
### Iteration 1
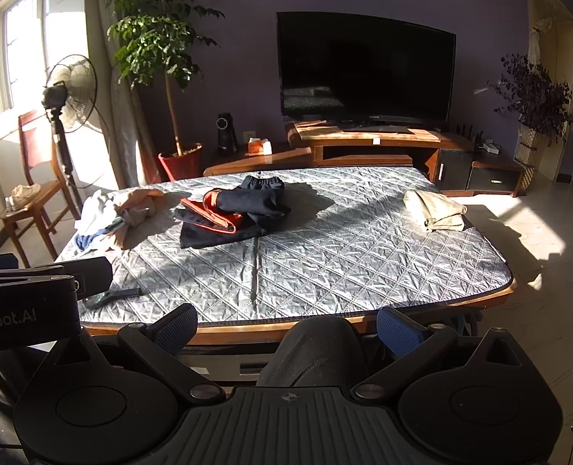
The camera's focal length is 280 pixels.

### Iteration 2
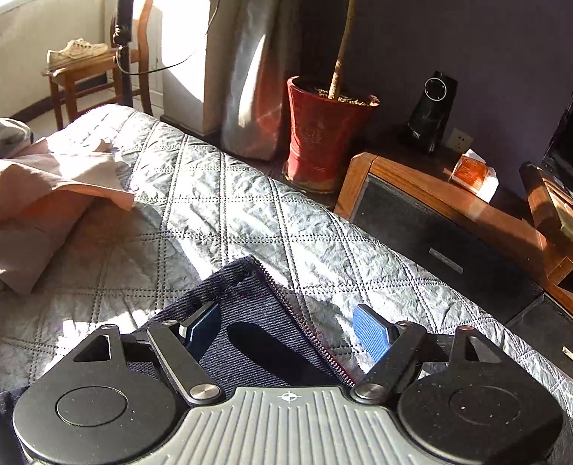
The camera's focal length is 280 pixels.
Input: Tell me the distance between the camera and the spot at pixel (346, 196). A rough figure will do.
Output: 0.7 meters
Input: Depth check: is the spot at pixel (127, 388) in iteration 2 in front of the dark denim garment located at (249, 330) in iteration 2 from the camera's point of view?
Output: yes
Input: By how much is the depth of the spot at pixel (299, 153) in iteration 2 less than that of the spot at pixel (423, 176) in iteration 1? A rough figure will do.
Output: 0.2 meters
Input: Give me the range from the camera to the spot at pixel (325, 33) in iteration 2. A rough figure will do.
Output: 0.7 meters
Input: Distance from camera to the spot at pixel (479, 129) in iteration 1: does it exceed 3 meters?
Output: no
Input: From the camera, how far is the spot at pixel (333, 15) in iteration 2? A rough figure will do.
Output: 0.7 meters
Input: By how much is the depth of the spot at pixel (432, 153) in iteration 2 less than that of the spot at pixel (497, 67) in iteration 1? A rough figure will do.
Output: 0.7 meters
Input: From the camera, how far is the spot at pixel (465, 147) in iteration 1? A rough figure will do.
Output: 1.4 meters
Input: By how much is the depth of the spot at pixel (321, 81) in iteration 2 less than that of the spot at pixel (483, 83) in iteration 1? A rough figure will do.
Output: 0.8 meters
